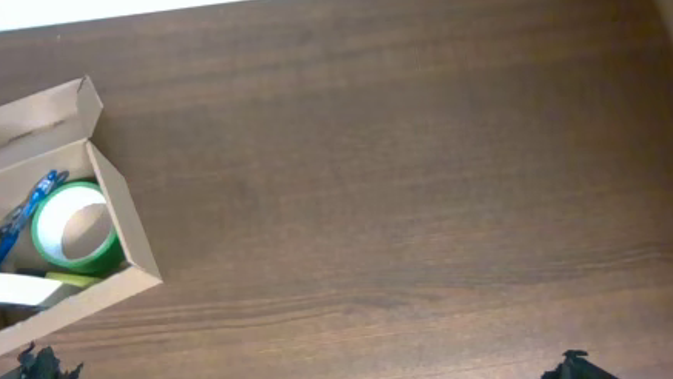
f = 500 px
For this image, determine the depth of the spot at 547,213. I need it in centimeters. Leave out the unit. 58.2
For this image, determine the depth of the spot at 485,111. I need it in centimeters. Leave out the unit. 62.4
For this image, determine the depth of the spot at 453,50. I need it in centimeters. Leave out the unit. 65.3
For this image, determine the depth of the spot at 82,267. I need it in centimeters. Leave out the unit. 49.4
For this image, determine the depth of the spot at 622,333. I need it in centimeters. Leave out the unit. 53.9
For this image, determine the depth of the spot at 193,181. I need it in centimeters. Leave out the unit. 57.1
